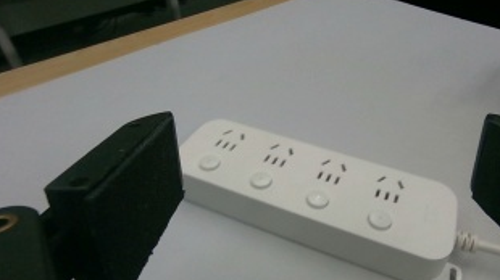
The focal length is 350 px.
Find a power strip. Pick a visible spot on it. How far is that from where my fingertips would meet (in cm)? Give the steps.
Where the fingertips would meet: pixel (332, 152), depth ~ 11.2 cm
Power strip: pixel (366, 213), depth ~ 22.8 cm
Ahead = object depth - fingertip depth = 22.8 - 11.2 = 11.6 cm
Right of the fingertips ~ 3.2 cm
Down from the fingertips ~ 4.1 cm
Distance = sqrt(ahead**2 + right**2 + down**2) = sqrt(11.6**2 + 3.2**2 + 4.1**2) = 12.7 cm
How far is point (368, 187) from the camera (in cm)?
24.5
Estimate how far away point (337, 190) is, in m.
0.242
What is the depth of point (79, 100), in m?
0.368
